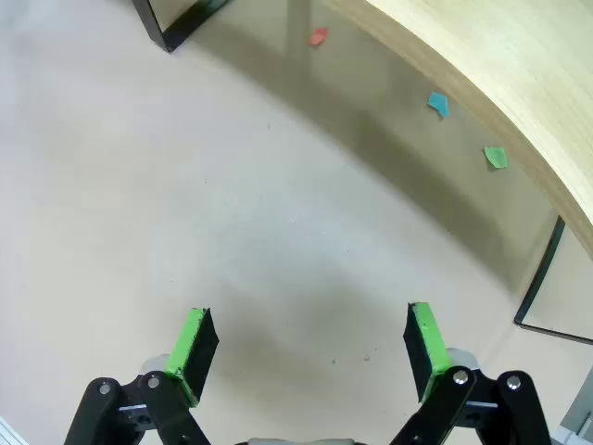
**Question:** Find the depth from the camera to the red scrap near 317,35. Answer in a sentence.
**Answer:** The distance between the lens and the red scrap near 317,35 is 25.6 cm.

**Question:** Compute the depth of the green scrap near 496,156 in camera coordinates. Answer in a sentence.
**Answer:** The depth at the green scrap near 496,156 is 26.6 cm.

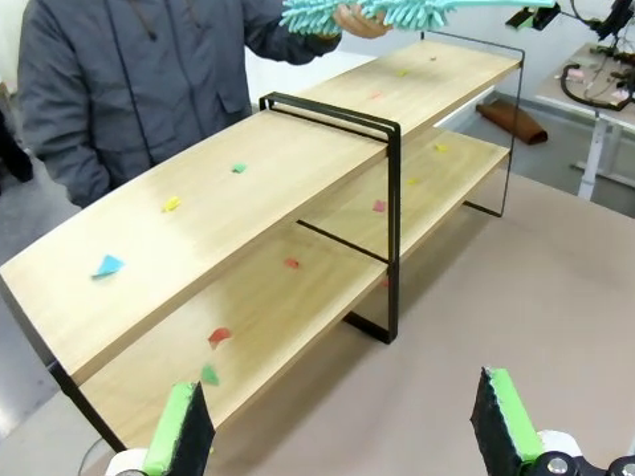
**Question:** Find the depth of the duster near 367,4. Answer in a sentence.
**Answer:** The distance between the lens and the duster near 367,4 is 62.5 cm.

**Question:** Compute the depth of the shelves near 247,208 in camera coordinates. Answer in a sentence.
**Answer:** The depth at the shelves near 247,208 is 43.7 cm.

